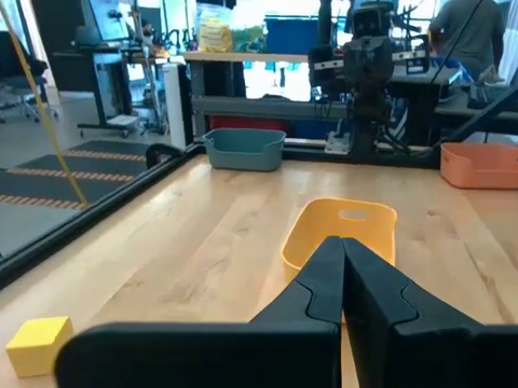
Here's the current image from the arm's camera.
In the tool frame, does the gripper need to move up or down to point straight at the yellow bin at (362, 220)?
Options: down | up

down

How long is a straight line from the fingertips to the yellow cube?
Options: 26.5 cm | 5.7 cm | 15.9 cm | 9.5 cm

26.5 cm

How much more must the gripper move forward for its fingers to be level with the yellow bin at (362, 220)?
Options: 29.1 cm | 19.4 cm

29.1 cm

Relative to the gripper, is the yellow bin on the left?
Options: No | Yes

No

